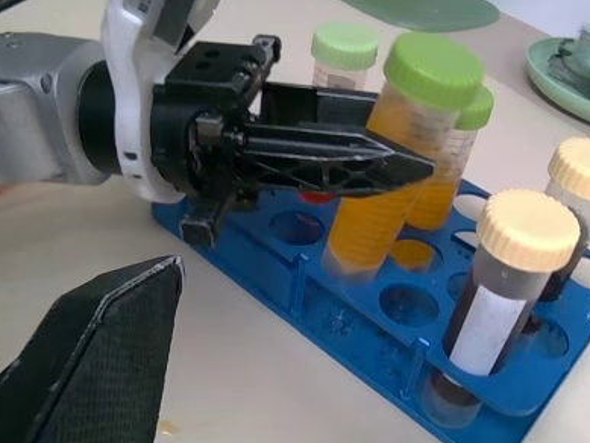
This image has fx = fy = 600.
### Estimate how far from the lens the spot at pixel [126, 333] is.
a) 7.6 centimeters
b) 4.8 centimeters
a

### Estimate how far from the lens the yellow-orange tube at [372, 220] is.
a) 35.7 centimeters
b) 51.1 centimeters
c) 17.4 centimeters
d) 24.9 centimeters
d

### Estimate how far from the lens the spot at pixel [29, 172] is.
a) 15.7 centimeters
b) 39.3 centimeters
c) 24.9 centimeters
c

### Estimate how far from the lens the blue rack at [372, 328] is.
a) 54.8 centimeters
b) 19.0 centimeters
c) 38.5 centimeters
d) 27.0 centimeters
d

